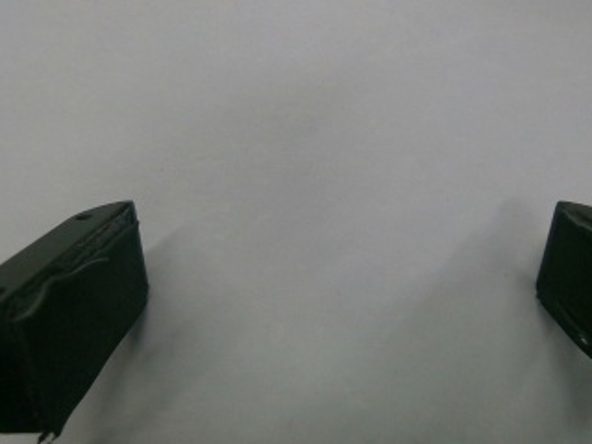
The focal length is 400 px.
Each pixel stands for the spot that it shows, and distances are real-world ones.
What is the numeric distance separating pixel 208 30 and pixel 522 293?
0.391ft

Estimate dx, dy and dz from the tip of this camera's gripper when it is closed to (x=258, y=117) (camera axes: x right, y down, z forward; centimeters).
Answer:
(-2.6, -3.2, 0.5)

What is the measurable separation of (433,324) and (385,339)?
0.039 ft

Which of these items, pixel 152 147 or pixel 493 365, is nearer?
pixel 493 365

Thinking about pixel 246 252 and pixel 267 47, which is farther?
pixel 267 47

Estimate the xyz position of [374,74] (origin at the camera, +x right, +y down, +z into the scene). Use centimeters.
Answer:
(2.4, -4.5, 12.0)

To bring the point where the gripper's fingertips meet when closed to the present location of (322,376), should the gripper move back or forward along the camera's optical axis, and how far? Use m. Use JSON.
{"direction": "back", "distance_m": 0.023}

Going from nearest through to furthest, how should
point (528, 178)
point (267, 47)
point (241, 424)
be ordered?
point (241, 424) → point (528, 178) → point (267, 47)

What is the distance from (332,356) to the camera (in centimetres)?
9.0

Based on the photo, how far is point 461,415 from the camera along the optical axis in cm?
8.4

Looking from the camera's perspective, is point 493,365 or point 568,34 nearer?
point 493,365

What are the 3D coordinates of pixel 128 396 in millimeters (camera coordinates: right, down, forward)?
(-36, 38, 88)

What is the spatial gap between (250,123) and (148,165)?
0.099 ft

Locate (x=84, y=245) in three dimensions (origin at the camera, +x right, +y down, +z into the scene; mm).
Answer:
(-35, 4, 68)

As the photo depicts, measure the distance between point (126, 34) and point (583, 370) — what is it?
15.7 cm

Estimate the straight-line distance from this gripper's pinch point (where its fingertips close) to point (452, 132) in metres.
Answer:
0.040

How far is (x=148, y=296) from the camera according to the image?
9.7 centimetres

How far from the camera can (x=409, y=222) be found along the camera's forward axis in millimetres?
102

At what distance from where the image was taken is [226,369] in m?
0.090

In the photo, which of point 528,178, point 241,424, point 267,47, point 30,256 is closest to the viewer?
point 30,256

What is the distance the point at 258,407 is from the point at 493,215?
0.243ft

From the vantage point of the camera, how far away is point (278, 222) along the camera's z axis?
0.337ft

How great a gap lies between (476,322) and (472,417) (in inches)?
0.80

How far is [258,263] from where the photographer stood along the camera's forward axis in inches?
3.89

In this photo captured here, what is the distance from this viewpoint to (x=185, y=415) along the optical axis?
0.086 meters

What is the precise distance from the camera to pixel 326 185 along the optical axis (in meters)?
0.106

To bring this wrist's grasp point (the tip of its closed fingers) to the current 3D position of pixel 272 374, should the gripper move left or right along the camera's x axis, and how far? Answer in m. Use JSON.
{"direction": "left", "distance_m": 0.021}
